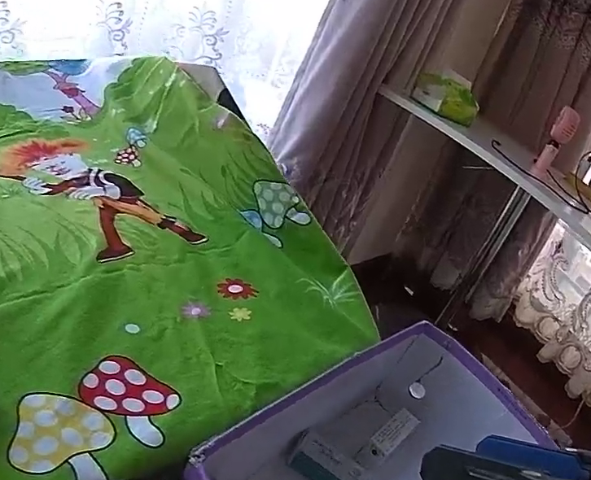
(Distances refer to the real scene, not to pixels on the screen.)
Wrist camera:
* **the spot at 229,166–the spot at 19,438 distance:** 36.8 centimeters
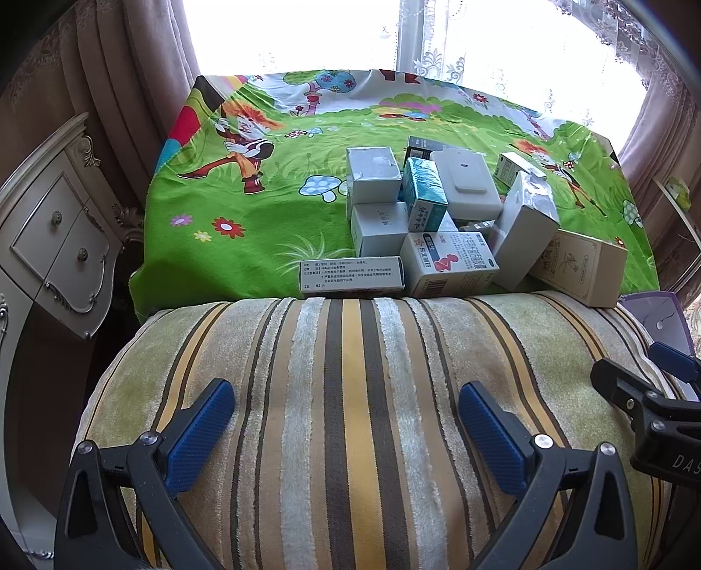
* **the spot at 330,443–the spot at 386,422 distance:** 2.4 centimeters
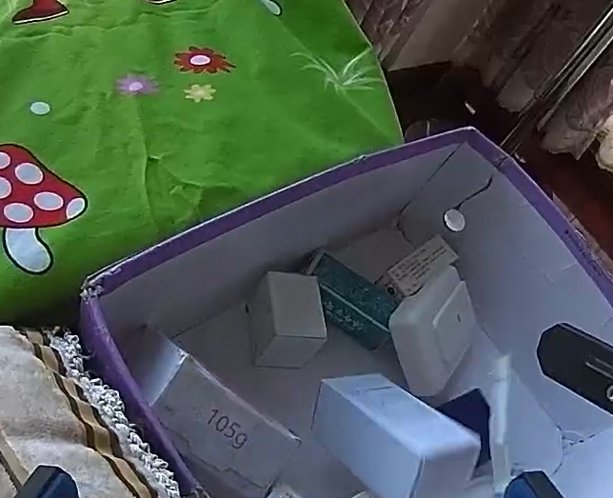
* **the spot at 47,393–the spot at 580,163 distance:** 179.2 centimeters
